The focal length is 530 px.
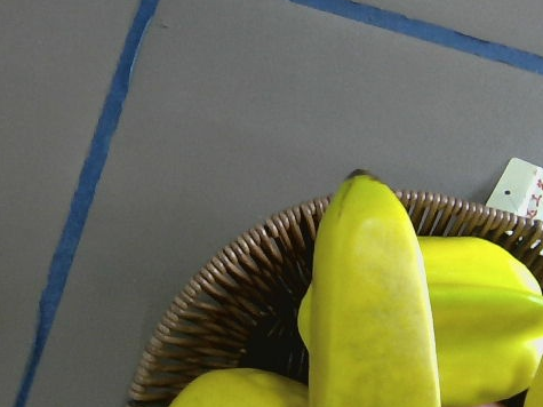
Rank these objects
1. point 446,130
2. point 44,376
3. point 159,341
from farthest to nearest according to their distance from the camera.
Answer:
point 446,130
point 44,376
point 159,341

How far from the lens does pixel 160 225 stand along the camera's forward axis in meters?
0.27

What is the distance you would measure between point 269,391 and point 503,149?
179mm

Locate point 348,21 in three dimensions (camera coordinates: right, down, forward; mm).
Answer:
(41, -97, 283)

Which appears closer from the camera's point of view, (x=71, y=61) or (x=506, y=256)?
(x=506, y=256)

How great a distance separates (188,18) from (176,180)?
0.09 m

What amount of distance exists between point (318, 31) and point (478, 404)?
0.19m

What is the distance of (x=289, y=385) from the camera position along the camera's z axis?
209 mm

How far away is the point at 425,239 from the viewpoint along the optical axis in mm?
230

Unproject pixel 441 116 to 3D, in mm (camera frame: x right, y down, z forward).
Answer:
(90, -46, 282)

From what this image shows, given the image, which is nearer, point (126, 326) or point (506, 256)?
point (506, 256)

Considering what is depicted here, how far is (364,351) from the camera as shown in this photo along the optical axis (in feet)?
0.53

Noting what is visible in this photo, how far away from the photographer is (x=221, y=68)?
0.28 m

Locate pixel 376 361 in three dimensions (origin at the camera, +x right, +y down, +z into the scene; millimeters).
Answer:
(31, 47, 160)

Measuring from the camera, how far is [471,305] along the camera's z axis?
199 mm

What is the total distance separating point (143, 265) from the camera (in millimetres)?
266

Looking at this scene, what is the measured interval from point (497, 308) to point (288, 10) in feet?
0.59

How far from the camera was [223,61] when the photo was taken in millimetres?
276

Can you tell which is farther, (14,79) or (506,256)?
(14,79)

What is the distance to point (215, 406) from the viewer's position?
0.19 m

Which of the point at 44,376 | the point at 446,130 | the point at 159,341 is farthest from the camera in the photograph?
the point at 446,130

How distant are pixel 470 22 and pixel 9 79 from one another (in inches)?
9.65

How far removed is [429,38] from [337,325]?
0.18 meters
